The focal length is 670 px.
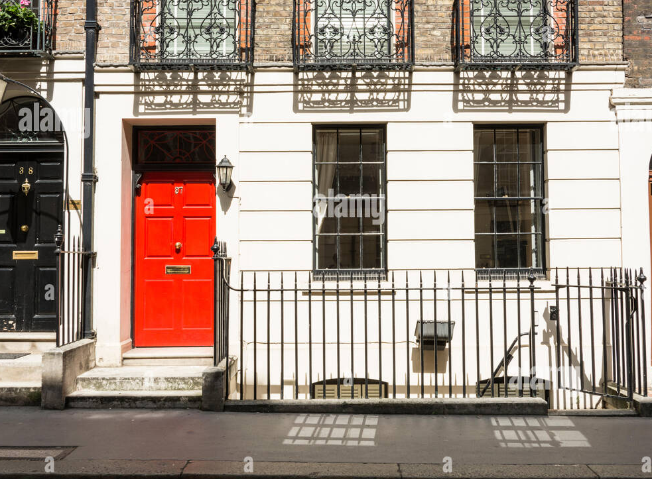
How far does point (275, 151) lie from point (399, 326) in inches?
119

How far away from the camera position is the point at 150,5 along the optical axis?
9.47 meters

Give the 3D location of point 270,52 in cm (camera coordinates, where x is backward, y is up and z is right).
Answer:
(-946, 266, -79)

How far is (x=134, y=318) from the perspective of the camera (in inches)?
380

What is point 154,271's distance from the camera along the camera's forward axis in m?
9.69

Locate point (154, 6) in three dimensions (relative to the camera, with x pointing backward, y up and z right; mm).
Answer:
(-9487, 3289, -2424)

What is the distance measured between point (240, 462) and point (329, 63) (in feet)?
18.1

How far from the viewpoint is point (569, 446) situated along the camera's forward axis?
644cm

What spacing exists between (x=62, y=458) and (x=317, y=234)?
4584 millimetres

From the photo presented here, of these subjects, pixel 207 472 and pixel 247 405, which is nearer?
pixel 207 472

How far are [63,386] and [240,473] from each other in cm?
324

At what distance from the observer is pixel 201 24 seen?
376 inches

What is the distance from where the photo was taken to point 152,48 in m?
9.54

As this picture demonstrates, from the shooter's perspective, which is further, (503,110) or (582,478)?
(503,110)

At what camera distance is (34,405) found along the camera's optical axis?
8.15m

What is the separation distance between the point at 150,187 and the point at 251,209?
62.3 inches

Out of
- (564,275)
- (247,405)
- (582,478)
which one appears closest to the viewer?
(582,478)

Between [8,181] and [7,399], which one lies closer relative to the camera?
[7,399]

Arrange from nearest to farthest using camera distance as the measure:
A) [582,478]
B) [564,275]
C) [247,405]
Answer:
1. [582,478]
2. [247,405]
3. [564,275]

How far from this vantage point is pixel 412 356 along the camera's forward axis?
30.1 feet

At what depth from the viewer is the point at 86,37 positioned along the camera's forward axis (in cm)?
936

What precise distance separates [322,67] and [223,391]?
456cm

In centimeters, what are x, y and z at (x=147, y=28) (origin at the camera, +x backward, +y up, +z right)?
(-954, 299, -253)
